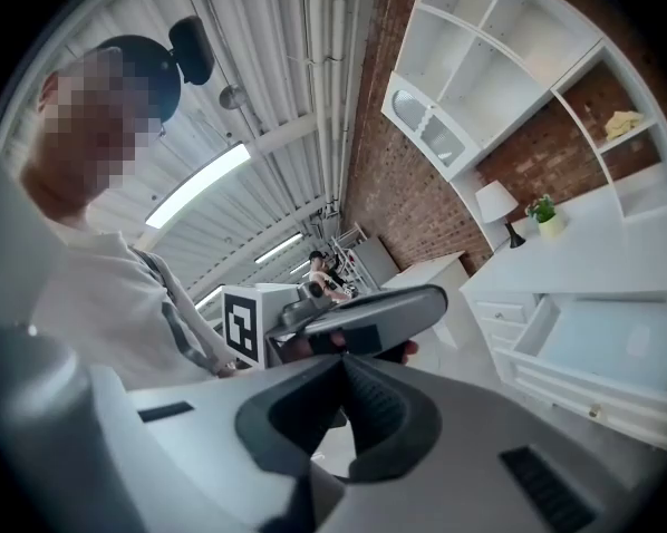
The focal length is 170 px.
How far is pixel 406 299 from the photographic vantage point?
10.7 cm

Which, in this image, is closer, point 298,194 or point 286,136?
point 286,136

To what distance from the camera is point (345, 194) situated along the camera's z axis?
3.234 m

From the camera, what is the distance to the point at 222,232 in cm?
263.0

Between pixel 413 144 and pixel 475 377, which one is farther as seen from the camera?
pixel 413 144

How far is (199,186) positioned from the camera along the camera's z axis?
126.7 centimetres

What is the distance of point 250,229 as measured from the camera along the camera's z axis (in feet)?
10.048

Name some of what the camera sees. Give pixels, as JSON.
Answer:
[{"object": "open drawer", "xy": [603, 345]}]

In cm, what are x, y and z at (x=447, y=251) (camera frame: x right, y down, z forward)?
(119.7, -16.5, 155.0)

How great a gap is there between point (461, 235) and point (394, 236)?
1.238m

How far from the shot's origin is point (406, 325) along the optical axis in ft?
0.346

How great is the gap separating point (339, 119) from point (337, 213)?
2.362 meters

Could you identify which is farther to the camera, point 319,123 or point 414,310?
point 319,123

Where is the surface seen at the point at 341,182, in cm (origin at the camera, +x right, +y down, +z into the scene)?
(13.1, -140.8, 264.5)

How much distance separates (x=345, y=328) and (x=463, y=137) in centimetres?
98.5

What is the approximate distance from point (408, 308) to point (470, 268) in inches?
69.46

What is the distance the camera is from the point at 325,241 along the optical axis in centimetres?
492.9

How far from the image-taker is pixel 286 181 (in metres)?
2.508
